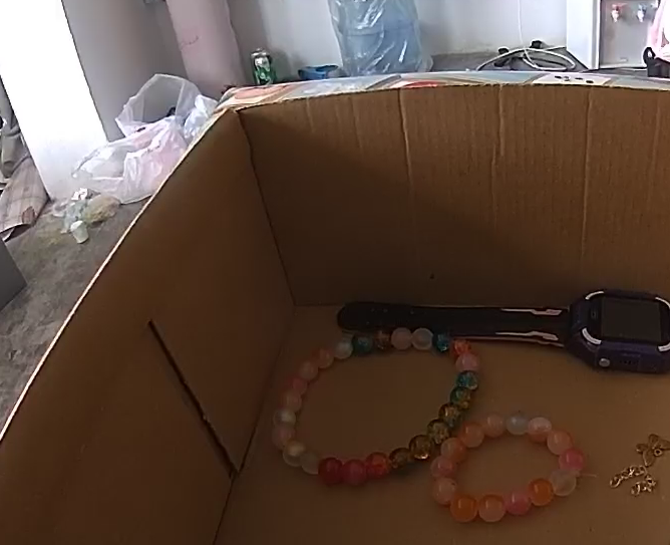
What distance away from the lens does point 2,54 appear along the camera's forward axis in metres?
1.64

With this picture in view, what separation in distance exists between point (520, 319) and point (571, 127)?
96 millimetres

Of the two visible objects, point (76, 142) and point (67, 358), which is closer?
point (67, 358)

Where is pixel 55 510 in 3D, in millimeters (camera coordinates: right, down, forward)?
(-81, 60, 152)

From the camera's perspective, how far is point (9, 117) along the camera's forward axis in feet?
6.54

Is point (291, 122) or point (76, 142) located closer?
point (291, 122)

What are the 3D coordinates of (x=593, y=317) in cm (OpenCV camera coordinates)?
(11.7, 1.8, 26.6)

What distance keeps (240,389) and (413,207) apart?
4.46 inches

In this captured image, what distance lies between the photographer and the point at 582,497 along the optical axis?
213 mm

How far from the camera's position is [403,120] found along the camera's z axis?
26.4cm

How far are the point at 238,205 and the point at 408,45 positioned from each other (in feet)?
6.26

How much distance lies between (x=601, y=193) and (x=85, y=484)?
0.23 m

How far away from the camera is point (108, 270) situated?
0.19 m

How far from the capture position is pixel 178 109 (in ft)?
6.07

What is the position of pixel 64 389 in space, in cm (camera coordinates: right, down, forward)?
(-7.9, 2.9, 16.5)

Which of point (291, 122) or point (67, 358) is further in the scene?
point (291, 122)

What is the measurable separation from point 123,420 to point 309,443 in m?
0.10

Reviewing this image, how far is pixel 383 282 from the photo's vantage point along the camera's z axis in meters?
0.32

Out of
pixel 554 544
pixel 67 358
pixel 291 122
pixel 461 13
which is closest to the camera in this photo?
pixel 67 358

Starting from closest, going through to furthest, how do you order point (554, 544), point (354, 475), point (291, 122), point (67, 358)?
point (67, 358), point (554, 544), point (354, 475), point (291, 122)

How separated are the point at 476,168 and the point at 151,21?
2.14m

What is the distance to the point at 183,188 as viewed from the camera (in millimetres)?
234

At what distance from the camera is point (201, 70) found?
2.04m
